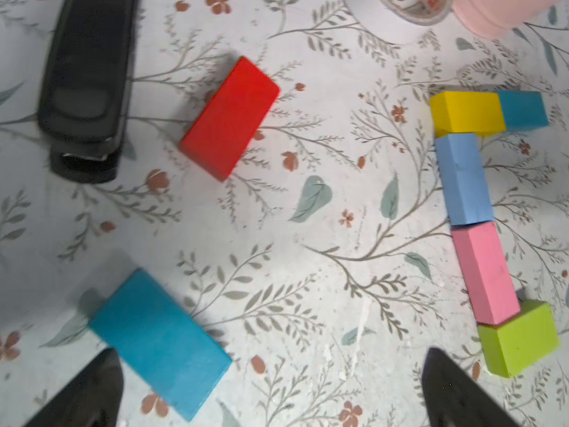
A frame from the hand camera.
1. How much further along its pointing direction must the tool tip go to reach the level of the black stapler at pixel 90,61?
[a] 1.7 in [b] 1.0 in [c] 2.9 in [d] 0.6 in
[c]
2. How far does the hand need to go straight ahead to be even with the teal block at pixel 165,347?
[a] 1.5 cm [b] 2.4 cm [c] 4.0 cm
[c]
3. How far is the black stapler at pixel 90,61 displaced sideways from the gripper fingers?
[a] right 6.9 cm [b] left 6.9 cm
[b]
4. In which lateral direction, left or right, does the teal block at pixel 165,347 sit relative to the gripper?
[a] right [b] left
[b]
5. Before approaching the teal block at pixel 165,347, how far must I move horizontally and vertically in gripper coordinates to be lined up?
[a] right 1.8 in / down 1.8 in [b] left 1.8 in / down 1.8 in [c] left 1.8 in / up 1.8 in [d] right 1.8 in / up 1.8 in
[b]
